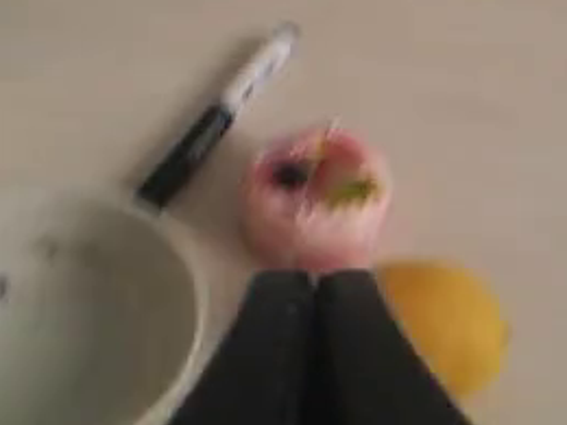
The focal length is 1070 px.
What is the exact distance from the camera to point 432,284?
0.43 meters

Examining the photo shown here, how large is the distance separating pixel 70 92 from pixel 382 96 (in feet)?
0.54

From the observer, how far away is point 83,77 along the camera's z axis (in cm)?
56.9

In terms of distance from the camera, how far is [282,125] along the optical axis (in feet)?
1.81

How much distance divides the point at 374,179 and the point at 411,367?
1.218 feet

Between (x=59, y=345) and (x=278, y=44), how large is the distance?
20.1cm

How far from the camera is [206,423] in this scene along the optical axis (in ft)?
0.29

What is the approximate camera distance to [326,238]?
47.0 cm

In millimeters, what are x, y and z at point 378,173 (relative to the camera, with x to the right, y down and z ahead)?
(42, -17, 476)

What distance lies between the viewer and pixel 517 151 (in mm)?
545

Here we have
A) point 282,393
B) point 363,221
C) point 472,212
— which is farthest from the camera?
point 472,212

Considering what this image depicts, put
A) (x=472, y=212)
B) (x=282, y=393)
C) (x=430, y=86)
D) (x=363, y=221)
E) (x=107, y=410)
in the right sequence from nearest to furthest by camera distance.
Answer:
1. (x=282, y=393)
2. (x=107, y=410)
3. (x=363, y=221)
4. (x=472, y=212)
5. (x=430, y=86)

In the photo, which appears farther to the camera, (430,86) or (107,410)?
(430,86)

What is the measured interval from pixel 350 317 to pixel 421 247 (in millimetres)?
405

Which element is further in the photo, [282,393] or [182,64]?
[182,64]

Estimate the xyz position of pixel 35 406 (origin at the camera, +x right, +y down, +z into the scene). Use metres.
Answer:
(-0.097, 0.075, 0.443)

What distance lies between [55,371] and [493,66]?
28.3cm

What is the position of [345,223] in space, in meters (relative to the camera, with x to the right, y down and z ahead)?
(0.027, 0.005, 0.470)

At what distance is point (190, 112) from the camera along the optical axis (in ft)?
1.82

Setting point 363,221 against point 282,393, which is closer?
point 282,393

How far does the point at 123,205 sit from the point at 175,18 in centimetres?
18.2

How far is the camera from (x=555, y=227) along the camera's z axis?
51.5 centimetres

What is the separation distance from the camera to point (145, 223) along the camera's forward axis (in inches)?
17.62
